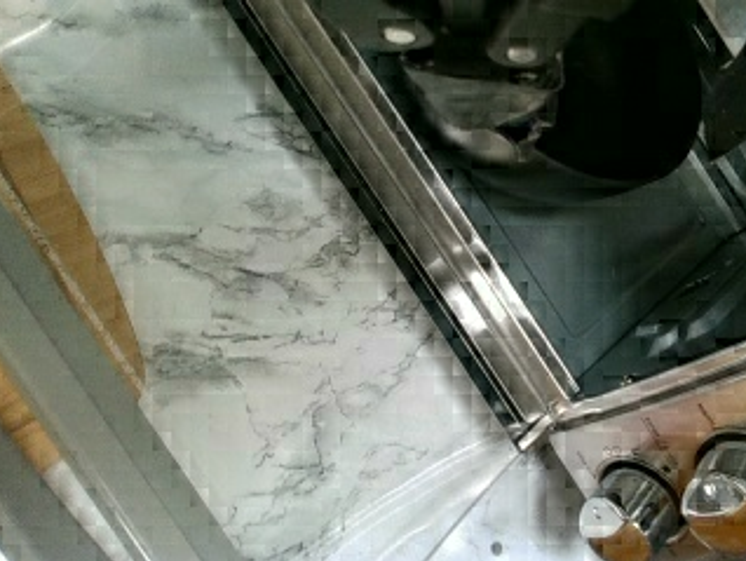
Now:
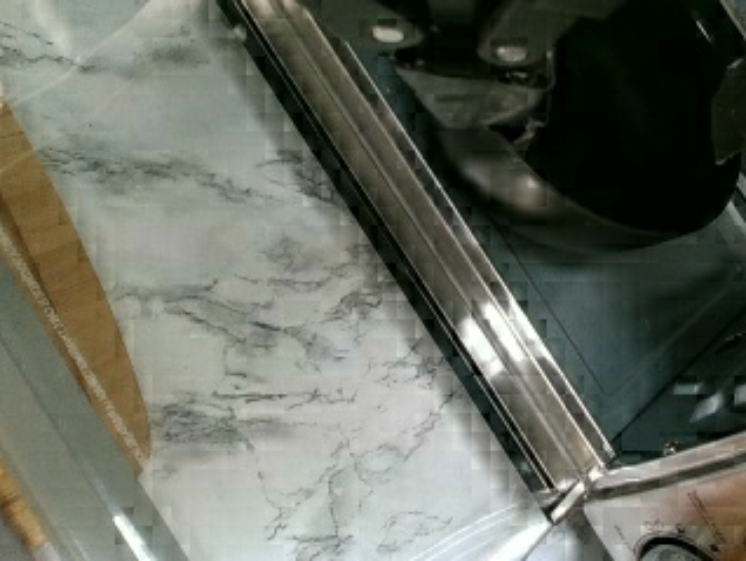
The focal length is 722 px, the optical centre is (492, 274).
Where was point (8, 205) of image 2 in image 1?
[2, 155]
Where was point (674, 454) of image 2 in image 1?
[633, 384]
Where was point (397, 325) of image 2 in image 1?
[376, 272]
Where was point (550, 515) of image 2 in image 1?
[518, 444]
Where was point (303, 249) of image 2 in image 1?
[284, 200]
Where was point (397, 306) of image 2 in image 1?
[376, 255]
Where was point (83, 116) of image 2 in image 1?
[69, 71]
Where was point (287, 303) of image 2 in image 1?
[269, 251]
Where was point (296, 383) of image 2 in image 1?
[280, 325]
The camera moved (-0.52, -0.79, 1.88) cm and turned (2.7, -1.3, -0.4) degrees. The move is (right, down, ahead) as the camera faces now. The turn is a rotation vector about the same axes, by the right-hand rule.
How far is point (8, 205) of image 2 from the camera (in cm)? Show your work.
Same point in image 1: (2, 155)
Lens distortion: small
Corrected for the turn = (2, 155) rotated by (-2.7, 1.3, 0.4) degrees = (29, 188)
Parallax in x = 29 − 8 = 21 px
Pixels from centre = 29 − 492 = -463 px
Depth = (focal length × move right − pixels from centre × move ahead) ÷ parallax = (722 × (-0.52) − (-463) × 1.88) ÷ 21 = (-375.44 − (-870.44)) ÷ 21 = 495 ÷ 21 = 23.6 cm
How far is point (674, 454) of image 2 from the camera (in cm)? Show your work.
Same point in image 1: (633, 384)
Lens distortion: small
Corrected for the turn = (633, 384) rotated by (-2.7, 1.3, 0.4) degrees = (650, 421)
Parallax in y = 421 − 454 = -33 px
Pixels from centre = 421 − 274 = 147 px
Depth = (focal length × move down − pixels from centre × move ahead) ÷ parallax = (722 × (-0.79) − 147 × 1.88) ÷ (-33) = (-570.38 − 276.36) ÷ (-33) = -846.74 ÷ (-33) = 25.7 cm
